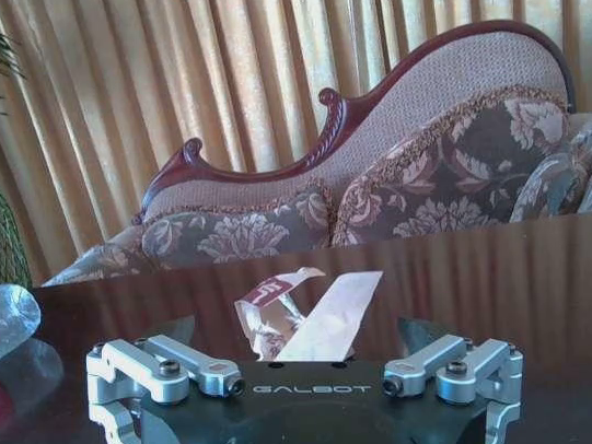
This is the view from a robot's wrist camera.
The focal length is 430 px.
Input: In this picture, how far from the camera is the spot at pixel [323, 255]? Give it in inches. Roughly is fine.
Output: 18 inches
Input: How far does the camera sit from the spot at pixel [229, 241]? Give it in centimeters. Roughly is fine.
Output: 147 centimeters
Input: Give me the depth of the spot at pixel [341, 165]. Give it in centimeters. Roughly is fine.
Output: 160 centimeters
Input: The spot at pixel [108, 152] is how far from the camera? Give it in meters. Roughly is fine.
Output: 2.32 meters
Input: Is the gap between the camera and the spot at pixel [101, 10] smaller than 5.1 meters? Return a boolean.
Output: true
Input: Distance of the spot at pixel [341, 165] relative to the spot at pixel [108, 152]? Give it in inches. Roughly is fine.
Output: 55 inches
